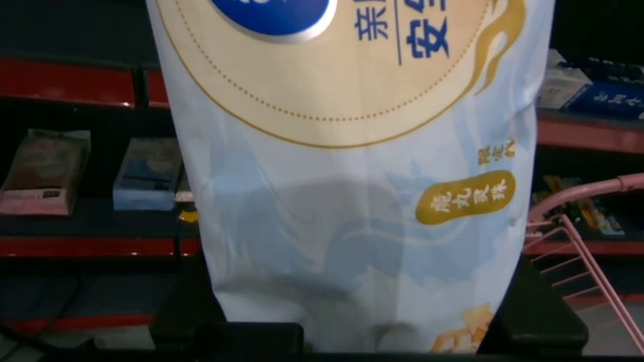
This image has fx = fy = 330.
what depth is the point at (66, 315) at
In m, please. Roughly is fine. About 0.93 meters
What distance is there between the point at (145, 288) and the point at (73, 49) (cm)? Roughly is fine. About 83 centimeters
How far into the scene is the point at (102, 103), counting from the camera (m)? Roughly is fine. About 0.37 meters
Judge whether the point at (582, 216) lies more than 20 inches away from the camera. Yes
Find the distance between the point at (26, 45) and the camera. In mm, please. About 347 millimeters
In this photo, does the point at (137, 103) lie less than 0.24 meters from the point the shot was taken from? No
